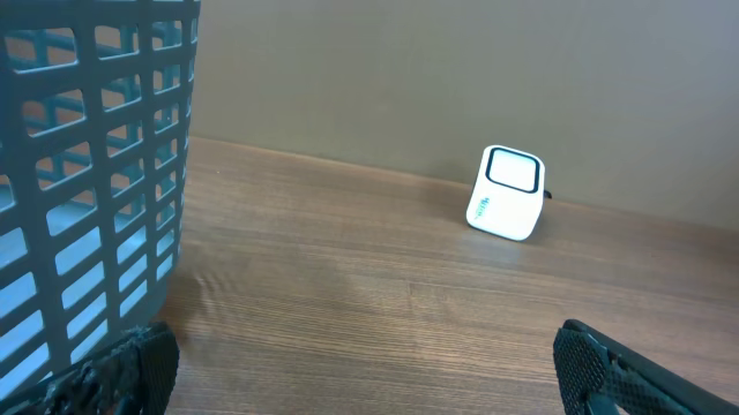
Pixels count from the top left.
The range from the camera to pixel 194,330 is 0.288 m.
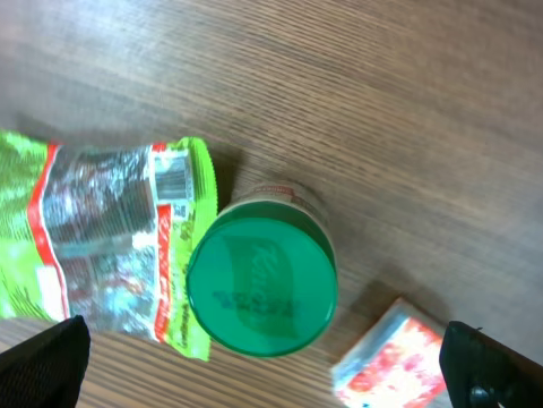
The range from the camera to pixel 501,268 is 0.228 m.
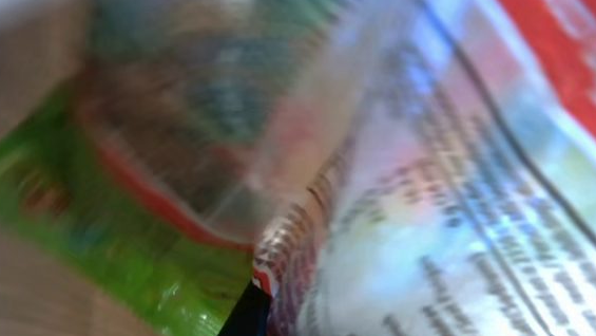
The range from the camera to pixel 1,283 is 0.139 m.
